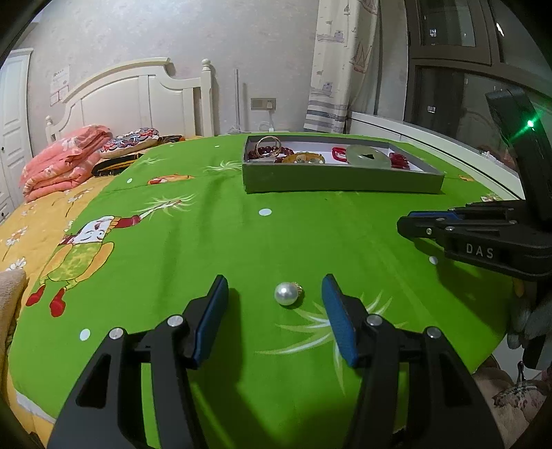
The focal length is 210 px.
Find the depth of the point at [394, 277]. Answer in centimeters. 13.3 cm
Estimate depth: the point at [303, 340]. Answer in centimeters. 10.0 cm
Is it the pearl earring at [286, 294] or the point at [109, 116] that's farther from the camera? The point at [109, 116]
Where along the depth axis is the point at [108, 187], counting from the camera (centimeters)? 26.3 cm
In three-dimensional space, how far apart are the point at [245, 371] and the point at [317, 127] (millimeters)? 1248 mm
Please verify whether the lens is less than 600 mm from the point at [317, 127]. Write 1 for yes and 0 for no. 0
